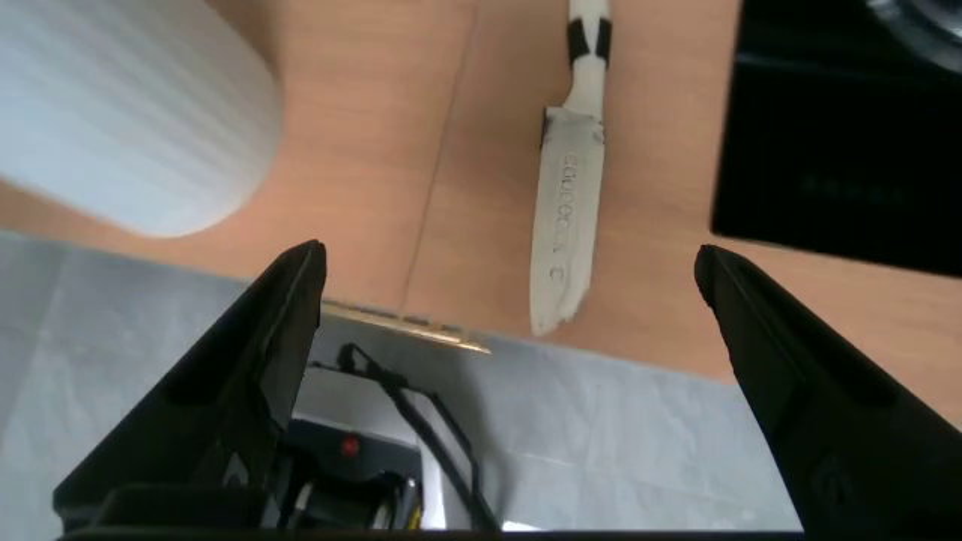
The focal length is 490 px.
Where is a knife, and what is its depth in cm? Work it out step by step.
Position in the image: (573, 132)
Endpoints: (541, 164), (602, 170)
Size in pixels = sqrt((602 - 541)^2 + (170 - 164)^2) = 61 px
Actual size: about 4.3 cm
Depth = focal length * actual size / size in pixels = 490 * 4.3 / 61 = 34.5 cm
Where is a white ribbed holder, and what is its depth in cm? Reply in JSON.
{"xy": [142, 95], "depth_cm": 25.5}
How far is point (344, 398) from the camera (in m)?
1.142
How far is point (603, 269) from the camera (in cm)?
34.6
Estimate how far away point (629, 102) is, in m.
0.364
